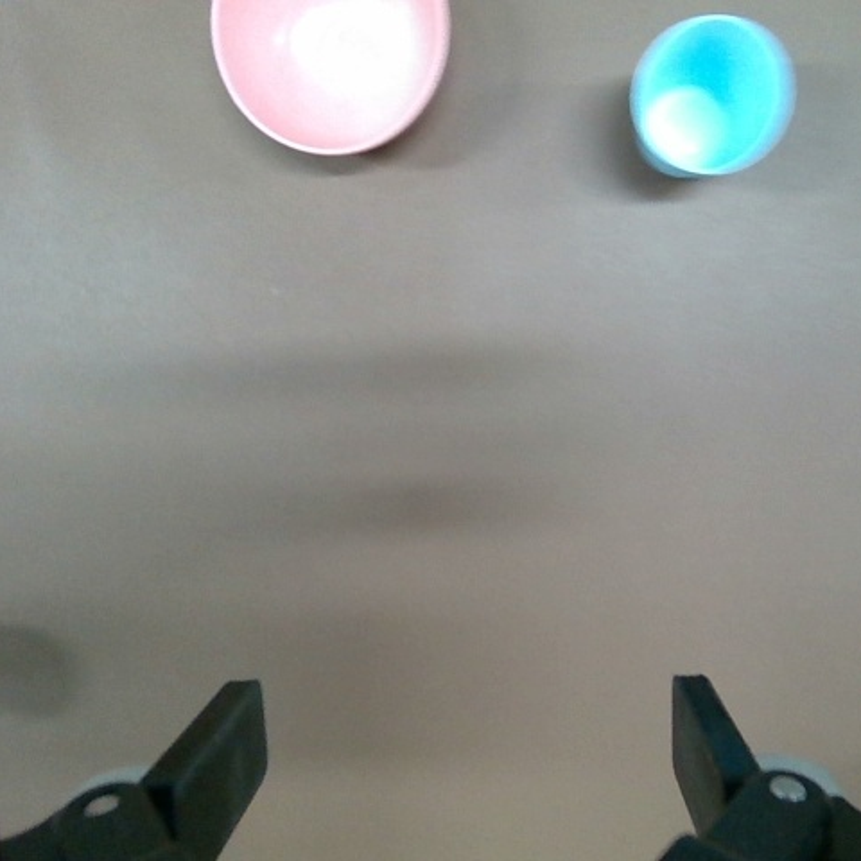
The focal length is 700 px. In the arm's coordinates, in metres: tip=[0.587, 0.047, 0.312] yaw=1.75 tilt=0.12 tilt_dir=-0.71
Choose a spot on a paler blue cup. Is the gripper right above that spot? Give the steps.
Paler blue cup: pixel (714, 81)
Spot straight below the gripper: (539, 432)
Gap right in the image: about 0.109 m
Gap up in the image: about 0.220 m
Image right, in the arm's axes = (cos(yaw), sin(yaw)) = (cos(1.75), sin(1.75)) = (-0.178, 0.984)
Image up, in the arm's axes = (-sin(yaw), cos(yaw)) = (-0.984, -0.178)
Move = gap right * image right + gap up * image up = 0.109 * (-0.178, 0.984) + 0.220 * (-0.984, -0.178) = (-0.236, 0.068) m
Target = tip + move = (0.587, 0.047) + (-0.236, 0.068) = (0.351, 0.115) m
Distance to move = sqrt((-0.236)^2 + 0.068^2) = 0.246 m
Lined up (within 0.02 m)? 0.246 >= 0.02, so no
